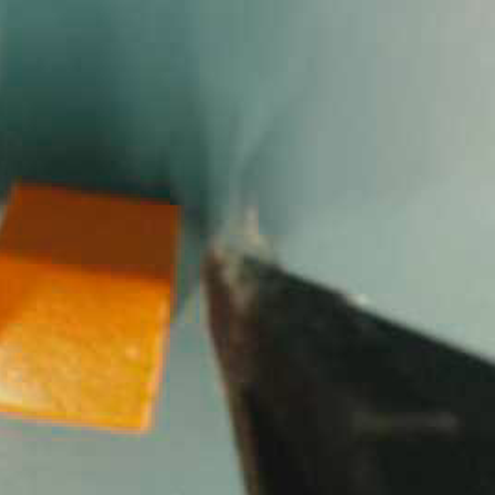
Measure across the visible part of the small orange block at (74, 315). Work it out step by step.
Real size: about 3.1 cm
Endpoints: (60, 420), (92, 194)
Size in pixels = sqrt((92 - 60)^2 + (420 - 194)^2) = 228 px
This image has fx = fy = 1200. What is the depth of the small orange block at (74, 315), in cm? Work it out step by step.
Depth = focal length * real size / size in pixels = 1200 * 3.1 / 228 = 16.3 cm
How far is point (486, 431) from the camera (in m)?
0.09
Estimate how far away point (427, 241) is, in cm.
17.3
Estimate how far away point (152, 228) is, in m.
0.16
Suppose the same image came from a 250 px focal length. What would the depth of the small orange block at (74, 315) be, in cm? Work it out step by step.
Depth = focal length * real size / size in pixels = 250 * 3.1 / 228 = 3.4 cm
